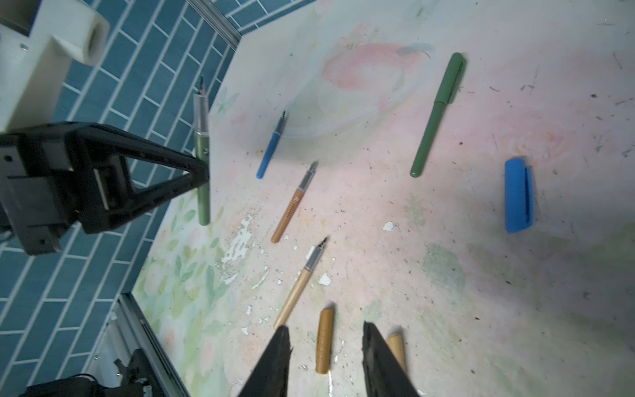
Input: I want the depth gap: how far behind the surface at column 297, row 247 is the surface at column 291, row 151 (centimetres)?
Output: 7cm.
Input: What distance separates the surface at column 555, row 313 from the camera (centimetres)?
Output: 16cm.
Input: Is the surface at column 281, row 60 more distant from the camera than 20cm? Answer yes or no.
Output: Yes.
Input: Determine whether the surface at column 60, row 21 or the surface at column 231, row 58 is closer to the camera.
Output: The surface at column 60, row 21.
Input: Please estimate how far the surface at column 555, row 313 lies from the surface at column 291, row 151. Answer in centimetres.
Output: 34cm.
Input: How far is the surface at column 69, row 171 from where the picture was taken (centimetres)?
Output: 12cm.
